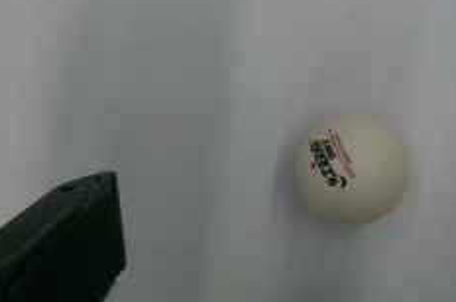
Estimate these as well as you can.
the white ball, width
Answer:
39 millimetres
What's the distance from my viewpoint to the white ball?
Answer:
139 millimetres
